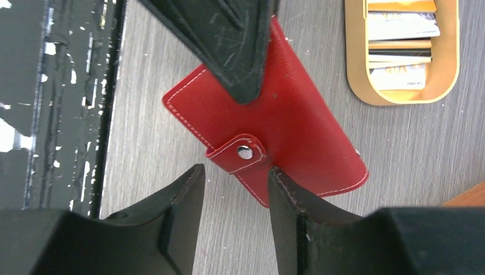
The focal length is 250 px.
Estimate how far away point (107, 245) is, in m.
0.047
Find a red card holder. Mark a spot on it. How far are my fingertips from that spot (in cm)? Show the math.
Where the fingertips would meet: at (234, 170), depth ~ 14.9 cm
Red card holder: at (280, 131), depth ~ 13.4 cm
Ahead = object depth - fingertip depth = 13.4 - 14.9 = -1.5 cm
Right of the fingertips ~ 2.5 cm
Down from the fingertips ~ -2.3 cm
Total distance = sqrt(ahead**2 + right**2 + down**2) = sqrt((-1.5)**2 + 2.5**2 + (-2.3)**2) = 3.7 cm
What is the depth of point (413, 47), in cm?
26.4
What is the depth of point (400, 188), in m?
0.292
